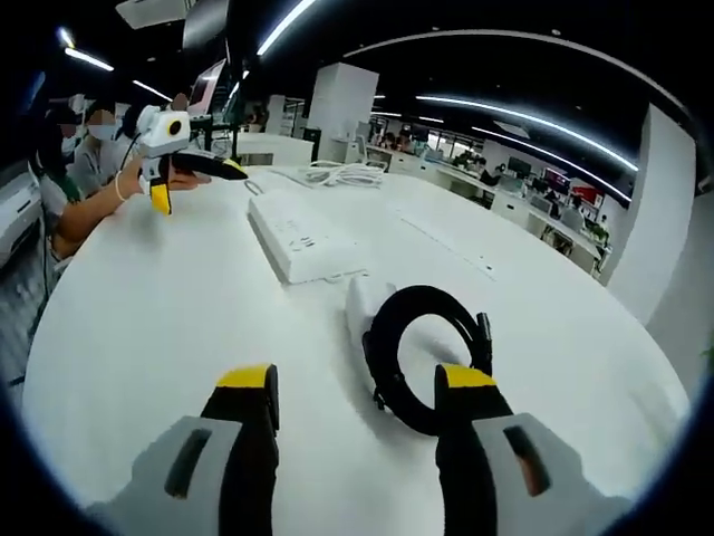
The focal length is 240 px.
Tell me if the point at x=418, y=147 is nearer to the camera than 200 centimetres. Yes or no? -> no
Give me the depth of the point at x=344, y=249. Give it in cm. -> approximately 23.2 centimetres
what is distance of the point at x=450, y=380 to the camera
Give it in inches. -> approximately 3.3 inches
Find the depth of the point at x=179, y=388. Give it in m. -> approximately 0.104 metres
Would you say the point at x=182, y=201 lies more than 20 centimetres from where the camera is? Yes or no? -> yes
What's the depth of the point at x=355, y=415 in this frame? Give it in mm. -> approximately 120 millimetres
